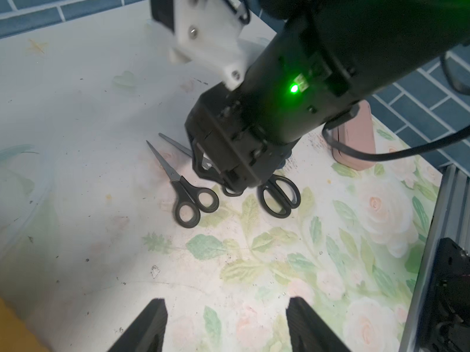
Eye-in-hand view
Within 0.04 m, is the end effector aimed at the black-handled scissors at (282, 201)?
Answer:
no
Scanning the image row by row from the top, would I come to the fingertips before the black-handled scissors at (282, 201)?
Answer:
no
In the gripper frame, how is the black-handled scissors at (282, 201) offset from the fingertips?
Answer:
right by 0.083 m / down by 0.062 m / forward by 0.189 m
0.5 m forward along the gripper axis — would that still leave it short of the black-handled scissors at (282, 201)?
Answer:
no
